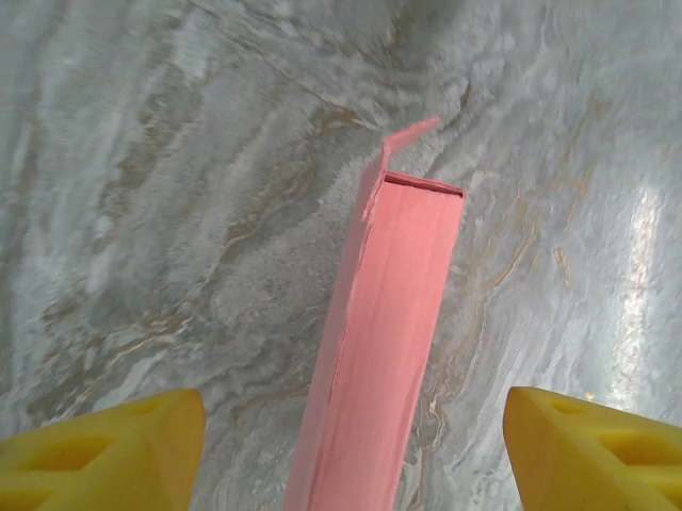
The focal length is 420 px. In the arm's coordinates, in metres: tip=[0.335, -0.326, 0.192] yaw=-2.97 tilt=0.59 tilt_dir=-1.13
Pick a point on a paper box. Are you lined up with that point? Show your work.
Paper box: at (384, 351)
Where the gripper would land: (384, 369)
Offset right in the image ≈ 0.000 m
Offset up in the image ≈ 0.007 m
Image right, in the arm's axes = (cos(yaw), sin(yaw)) = (cos(-2.97), sin(-2.97)) = (-0.985, -0.171)
Image up, in the arm's axes = (-sin(yaw), cos(yaw)) = (0.171, -0.985)
Move = offset right × image right + offset up × image up = 0.000 × (-0.985, -0.171) + 0.007 × (0.171, -0.985) = (0.001, -0.007) m
Target = tip + move = (0.335, -0.326) + (0.001, -0.007) = (0.336, -0.333) m
Length of the move = √(0.001² + (-0.007)²) = 0.007 m
Lined up (within 0.02 m)? 0.007 < 0.02, so yes
